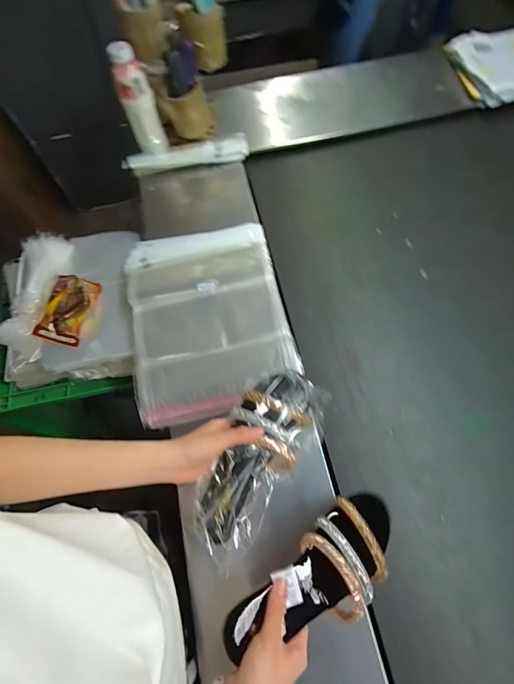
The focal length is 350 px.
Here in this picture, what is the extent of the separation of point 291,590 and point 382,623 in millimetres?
209

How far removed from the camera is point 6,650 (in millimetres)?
206

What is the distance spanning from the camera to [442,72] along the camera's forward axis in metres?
0.857

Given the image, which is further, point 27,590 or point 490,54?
point 490,54

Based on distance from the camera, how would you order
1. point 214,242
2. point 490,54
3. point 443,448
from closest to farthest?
point 443,448, point 214,242, point 490,54

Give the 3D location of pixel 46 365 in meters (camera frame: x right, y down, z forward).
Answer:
(-0.401, 0.045, 0.673)

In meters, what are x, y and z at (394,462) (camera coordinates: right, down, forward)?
(0.224, 0.198, 0.577)

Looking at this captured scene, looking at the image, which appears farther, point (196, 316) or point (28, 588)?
point (196, 316)

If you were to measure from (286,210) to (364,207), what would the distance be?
171 mm

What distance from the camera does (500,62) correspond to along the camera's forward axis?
854 mm

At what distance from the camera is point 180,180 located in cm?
83.2

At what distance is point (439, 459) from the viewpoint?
57.3cm

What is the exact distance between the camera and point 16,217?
5.522 feet

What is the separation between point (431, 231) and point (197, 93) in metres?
0.565

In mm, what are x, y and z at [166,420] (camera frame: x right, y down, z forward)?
(-151, 132, 588)

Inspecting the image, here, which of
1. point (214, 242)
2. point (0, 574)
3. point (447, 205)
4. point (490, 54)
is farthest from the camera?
point (490, 54)

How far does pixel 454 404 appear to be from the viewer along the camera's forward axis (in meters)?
0.606

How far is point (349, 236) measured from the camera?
77.7cm

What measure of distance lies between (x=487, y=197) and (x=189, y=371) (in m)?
0.765

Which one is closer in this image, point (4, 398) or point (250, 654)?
point (250, 654)

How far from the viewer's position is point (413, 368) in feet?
2.092

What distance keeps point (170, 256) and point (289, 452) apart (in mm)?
455

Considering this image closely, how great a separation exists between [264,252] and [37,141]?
51.41 inches
